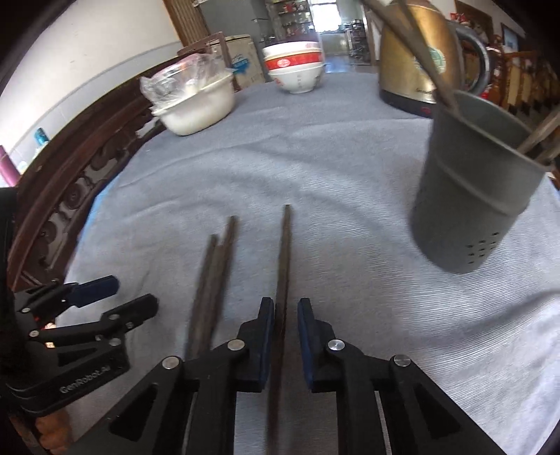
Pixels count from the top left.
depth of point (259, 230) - 17.3 cm
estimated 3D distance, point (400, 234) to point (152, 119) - 67.4 cm
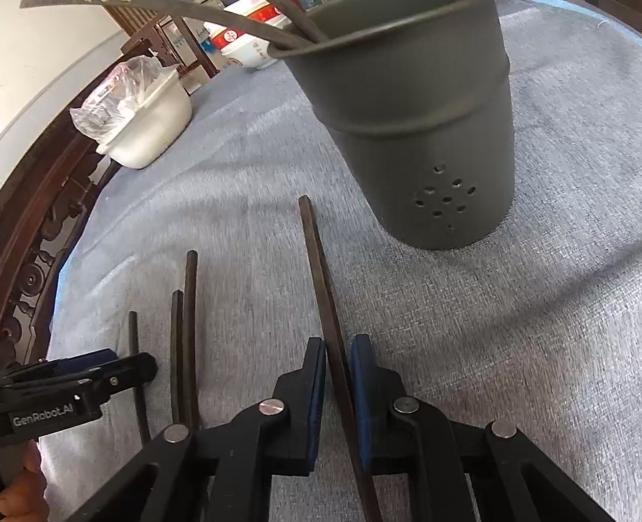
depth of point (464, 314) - 11.3 cm
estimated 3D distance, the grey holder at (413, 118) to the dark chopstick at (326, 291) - 9.0 cm
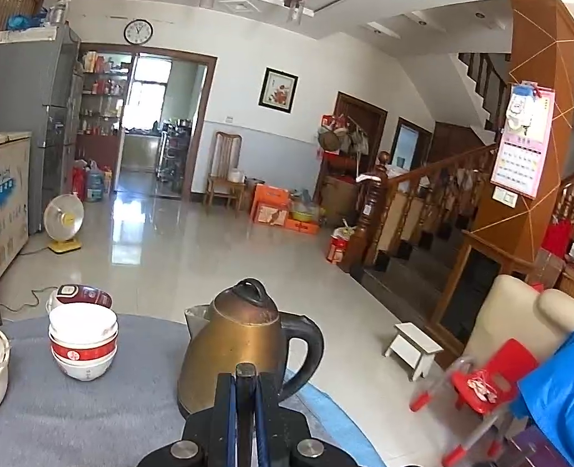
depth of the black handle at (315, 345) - 50.2 cm
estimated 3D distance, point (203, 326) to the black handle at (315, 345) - 17.6 cm
